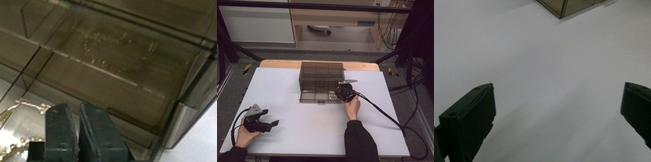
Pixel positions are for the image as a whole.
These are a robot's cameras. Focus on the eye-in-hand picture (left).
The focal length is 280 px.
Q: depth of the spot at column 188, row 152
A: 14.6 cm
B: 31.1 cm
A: A
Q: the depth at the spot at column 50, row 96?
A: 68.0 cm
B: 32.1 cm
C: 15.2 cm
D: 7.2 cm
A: C
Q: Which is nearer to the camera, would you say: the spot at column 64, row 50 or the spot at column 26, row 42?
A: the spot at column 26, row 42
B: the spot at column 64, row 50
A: B
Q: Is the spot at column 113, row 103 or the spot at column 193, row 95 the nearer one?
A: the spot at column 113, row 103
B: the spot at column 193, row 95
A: B
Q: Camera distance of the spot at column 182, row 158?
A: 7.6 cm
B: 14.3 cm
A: B
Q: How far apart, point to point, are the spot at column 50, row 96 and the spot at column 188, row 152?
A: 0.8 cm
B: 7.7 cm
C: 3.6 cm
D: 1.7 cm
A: B
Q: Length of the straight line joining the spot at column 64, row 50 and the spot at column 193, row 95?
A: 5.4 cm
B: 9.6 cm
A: A
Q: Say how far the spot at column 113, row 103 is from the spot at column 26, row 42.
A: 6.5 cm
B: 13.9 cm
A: A
